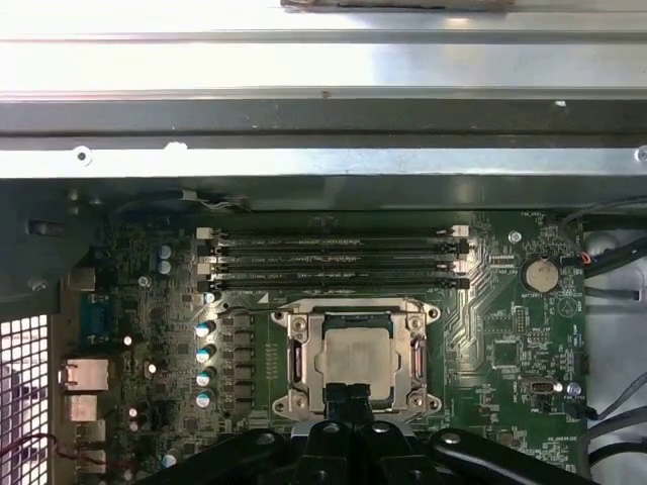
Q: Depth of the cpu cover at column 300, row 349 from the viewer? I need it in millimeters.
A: 239mm or so.
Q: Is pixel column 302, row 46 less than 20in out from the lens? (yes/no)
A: yes
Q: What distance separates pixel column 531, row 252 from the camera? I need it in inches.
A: It's 9.7in away.
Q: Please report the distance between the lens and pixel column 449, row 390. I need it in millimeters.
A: Somewhere near 245mm.
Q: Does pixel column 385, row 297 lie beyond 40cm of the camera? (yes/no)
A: no
